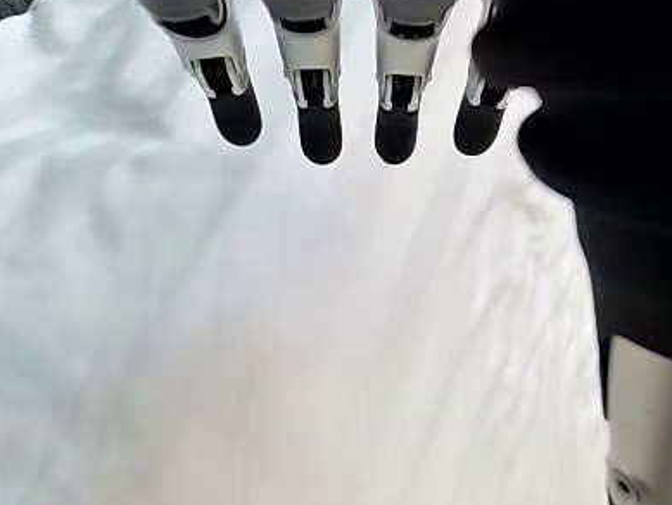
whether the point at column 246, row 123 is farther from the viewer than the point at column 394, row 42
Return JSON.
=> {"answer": true}
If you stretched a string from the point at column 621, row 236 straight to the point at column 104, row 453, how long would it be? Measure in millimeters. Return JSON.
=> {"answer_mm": 173}
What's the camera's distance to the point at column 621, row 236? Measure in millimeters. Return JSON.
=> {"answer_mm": 59}
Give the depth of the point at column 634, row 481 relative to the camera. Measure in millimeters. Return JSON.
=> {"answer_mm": 77}
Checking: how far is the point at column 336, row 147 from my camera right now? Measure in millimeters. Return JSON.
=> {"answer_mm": 174}
